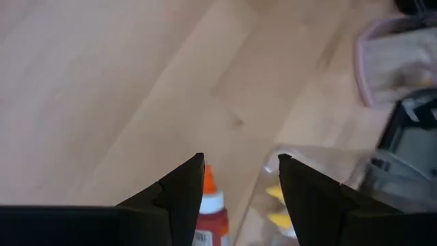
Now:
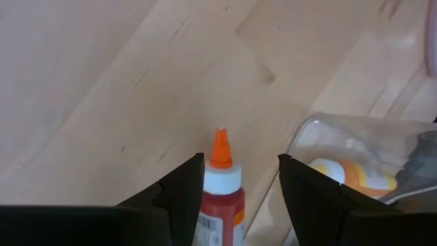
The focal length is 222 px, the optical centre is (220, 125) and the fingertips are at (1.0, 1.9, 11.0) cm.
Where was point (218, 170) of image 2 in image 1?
[205, 196]
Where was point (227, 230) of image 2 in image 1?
[216, 240]
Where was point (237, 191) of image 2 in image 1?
[221, 210]
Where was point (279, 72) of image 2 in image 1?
[245, 118]
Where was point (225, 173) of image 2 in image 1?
[211, 197]
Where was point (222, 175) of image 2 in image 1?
[208, 198]
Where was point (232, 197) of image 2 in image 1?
[218, 215]
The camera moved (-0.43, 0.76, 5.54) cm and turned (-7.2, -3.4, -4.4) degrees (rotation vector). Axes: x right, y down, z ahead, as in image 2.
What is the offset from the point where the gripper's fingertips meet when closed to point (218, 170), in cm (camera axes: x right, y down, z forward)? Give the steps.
Match in image 1: (205, 196)
Lens distortion: small
With the camera's turn undone = (205, 196) rotated by (7.2, 3.4, 4.4) degrees = (214, 165)
Shift in y = 165 - 170 = -5 px, too small to triangulate
Depth by eye ≈ 14.0 cm
Right of the camera = (x - centre x) · depth / focal length = (218 - 220) · 14.0 / 222 = -0.1 cm
Down from the camera = (y - centre y) · depth / focal length = (170 - 125) · 14.0 / 222 = 2.8 cm
From the fingertips = (right, down, depth) - fingertips = (-0.1, 2.8, 14.0) - (1.0, 1.9, 11.0) = (-1.1, 0.9, 3.0) cm
Would closing now pinch that exact spot? no
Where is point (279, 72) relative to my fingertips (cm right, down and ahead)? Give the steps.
Match in image 1: (245, 118)
Lens distortion: small
With the camera's turn undone = (245, 118) rotated by (7.2, 3.4, 4.4) degrees = (260, 92)
Shift in y = 92 - 72 = 20 px
Pixels from centre = 92 - 125 = -33 px
Depth = (focal length · move down - pixels from centre · move ahead) / shift = (222 · 0.76 - (-33) · 5.54) / 20 = (168.72 - (-182.82)) / 20 = 351.54 / 20 = 17.6 cm
Right of the camera = (x - centre x) · depth / focal length = (279 - 220) · 17.6 / 222 = 4.7 cm
Down from the camera = (y - centre y) · depth / focal length = (72 - 125) · 17.6 / 222 = -4.2 cm
From the fingertips = (right, down, depth) - fingertips = (4.7, -4.2, 17.6) - (1.0, 1.9, 11.0) = (3.7, -6.1, 6.6) cm
Would closing now pinch that exact spot? no
